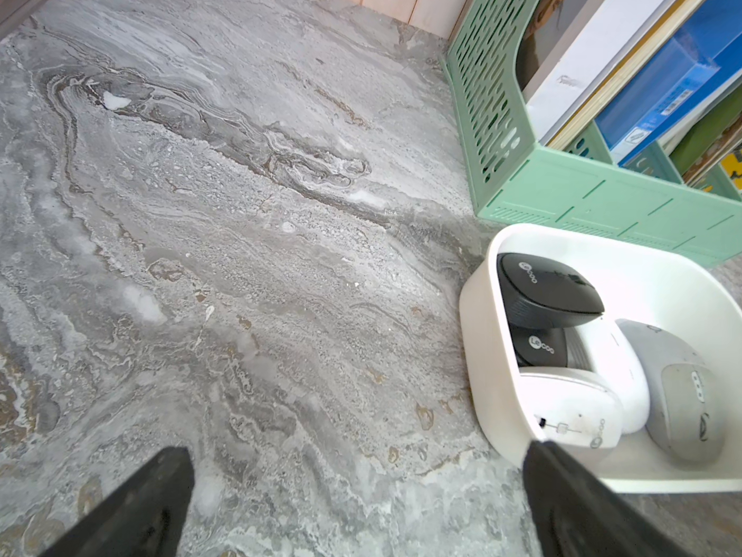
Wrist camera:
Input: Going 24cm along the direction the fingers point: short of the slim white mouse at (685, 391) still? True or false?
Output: false
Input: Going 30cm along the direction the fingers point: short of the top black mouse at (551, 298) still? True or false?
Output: false
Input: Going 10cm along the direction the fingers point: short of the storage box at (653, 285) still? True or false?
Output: true
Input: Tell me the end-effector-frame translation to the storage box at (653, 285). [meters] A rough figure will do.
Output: right: 0.27m; down: 0.08m; forward: 0.21m
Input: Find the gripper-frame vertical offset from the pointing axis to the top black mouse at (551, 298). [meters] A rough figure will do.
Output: down: 0.05m
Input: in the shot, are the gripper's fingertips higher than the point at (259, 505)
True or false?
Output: true
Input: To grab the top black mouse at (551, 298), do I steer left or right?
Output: right
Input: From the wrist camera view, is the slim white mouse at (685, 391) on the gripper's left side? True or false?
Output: false
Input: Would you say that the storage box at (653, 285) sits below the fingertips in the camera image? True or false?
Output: false
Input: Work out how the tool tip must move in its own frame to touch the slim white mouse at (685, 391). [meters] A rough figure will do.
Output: right: 0.25m; down: 0.12m; forward: 0.13m
